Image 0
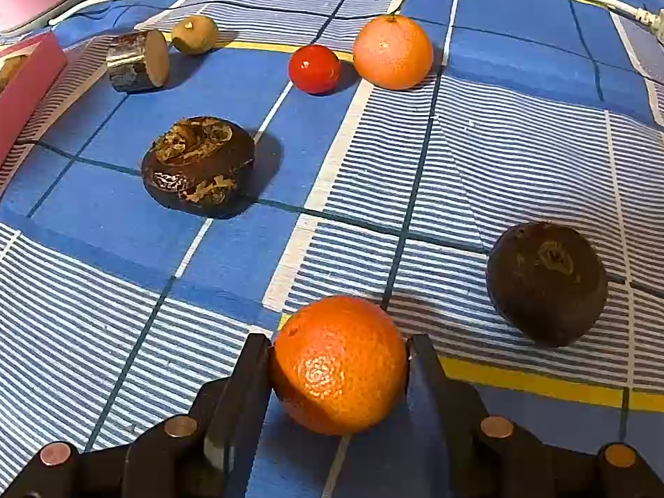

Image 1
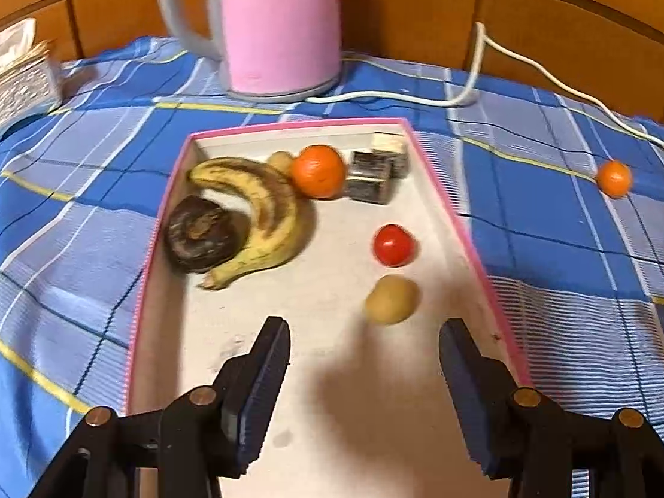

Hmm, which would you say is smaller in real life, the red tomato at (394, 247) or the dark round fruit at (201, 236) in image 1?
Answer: red tomato
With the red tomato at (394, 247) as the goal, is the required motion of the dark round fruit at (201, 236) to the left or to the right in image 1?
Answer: right
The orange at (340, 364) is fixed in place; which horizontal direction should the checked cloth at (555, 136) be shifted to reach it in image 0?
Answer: left
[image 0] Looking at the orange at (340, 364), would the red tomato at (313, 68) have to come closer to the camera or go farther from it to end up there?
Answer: closer
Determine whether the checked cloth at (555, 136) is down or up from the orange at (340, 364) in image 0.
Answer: up
